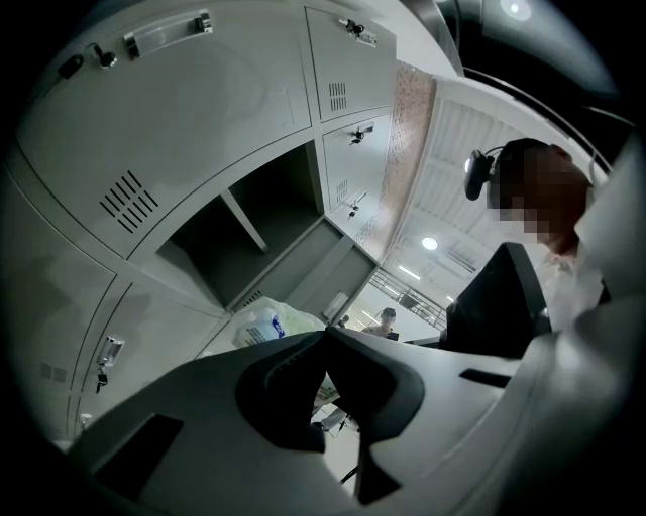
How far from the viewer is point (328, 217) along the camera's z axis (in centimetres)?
54.2

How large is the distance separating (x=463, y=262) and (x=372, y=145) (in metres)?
5.361

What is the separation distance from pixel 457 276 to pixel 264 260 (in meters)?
6.113

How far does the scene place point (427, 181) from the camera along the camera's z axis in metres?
3.270

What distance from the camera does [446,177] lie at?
2835mm

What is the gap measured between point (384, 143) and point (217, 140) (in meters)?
0.651

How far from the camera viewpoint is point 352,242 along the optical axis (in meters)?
0.501

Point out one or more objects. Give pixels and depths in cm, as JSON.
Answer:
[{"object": "packet", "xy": [261, 326], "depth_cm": 14.7}]

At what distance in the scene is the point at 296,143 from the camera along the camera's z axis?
0.908ft

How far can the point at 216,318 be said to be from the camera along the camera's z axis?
35.3 cm

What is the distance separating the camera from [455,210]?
3.183 m

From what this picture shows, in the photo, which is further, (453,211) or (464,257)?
(464,257)

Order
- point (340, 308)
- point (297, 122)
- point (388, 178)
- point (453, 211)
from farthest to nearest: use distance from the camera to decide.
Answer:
point (453, 211), point (388, 178), point (340, 308), point (297, 122)

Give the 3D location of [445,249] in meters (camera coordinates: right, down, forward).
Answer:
(3.832, -0.235, 4.085)

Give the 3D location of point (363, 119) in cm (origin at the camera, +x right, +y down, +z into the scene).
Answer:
(12.3, -43.2, 37.3)

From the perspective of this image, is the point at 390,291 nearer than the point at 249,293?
No

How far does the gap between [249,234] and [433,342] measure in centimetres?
43.5

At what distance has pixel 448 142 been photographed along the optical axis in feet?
7.257
